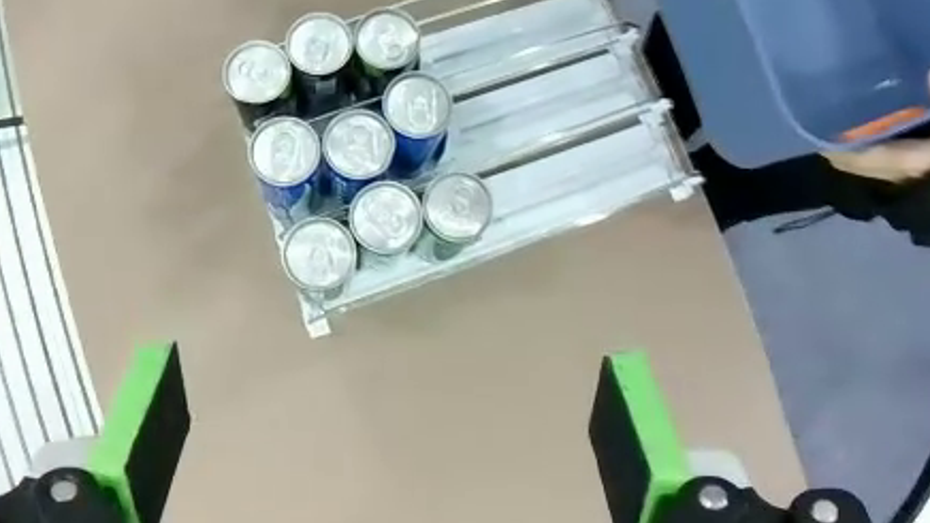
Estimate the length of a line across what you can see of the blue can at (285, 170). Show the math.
Real size ≈ 4.8 cm
Edges: (252, 170), (318, 170)
Apparent size = 318 - 252 = 66 px
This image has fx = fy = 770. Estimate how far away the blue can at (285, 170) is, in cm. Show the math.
Depth = focal length * real size / apparent size = 770 * 4.8 / 66 = 56.0 cm
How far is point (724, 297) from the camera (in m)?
0.667
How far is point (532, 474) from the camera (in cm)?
62.1
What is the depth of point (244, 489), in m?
0.613
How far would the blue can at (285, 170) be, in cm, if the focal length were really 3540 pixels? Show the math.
Depth = focal length * real size / apparent size = 3540 * 4.8 / 66 = 257.5 cm
